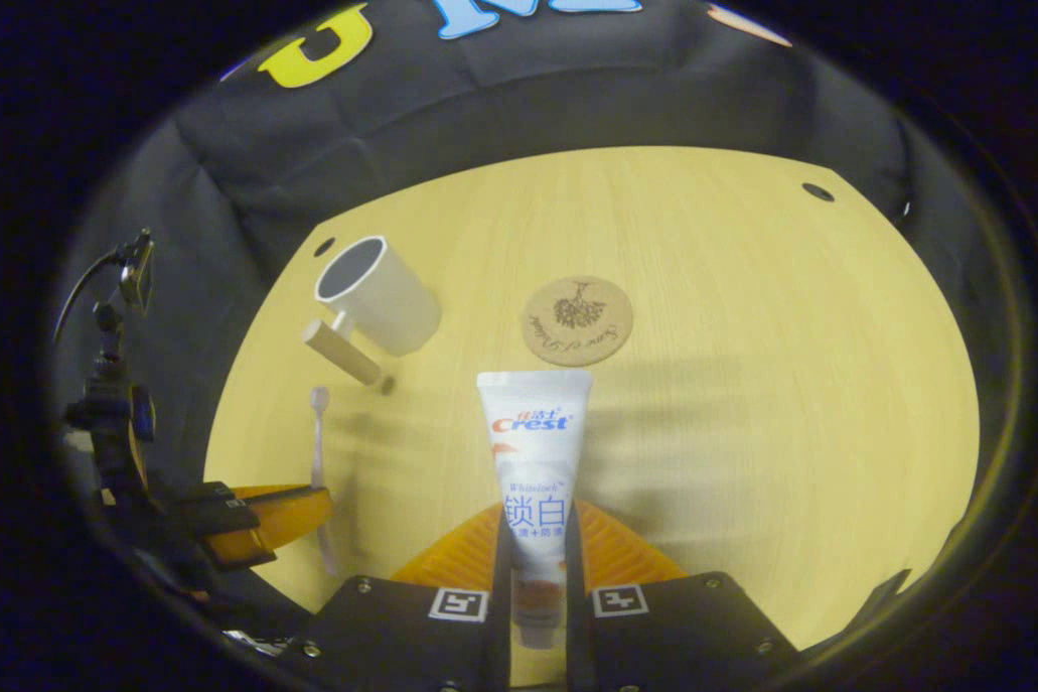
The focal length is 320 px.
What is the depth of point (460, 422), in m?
0.246
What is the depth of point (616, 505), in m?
0.190
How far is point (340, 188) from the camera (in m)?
0.561
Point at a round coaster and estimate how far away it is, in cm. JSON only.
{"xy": [577, 318], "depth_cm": 26.2}
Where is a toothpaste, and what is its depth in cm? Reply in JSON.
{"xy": [532, 401], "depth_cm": 11.4}
